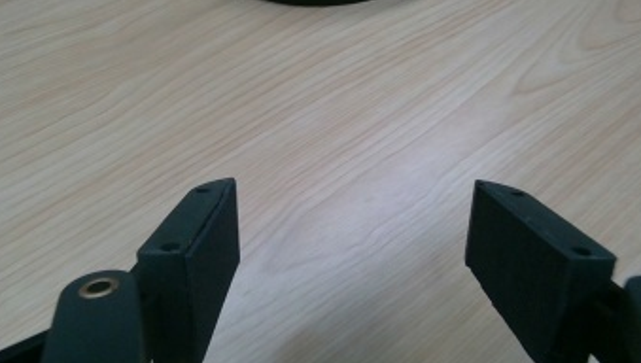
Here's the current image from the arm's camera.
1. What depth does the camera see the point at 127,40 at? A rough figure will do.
The depth is 0.22 meters.
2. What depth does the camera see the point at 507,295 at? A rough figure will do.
The depth is 0.08 meters.
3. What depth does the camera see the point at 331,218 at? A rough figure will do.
The depth is 0.15 meters.
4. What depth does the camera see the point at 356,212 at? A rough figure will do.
The depth is 0.15 meters.
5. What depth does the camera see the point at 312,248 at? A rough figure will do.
The depth is 0.14 meters.
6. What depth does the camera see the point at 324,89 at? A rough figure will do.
The depth is 0.19 meters.
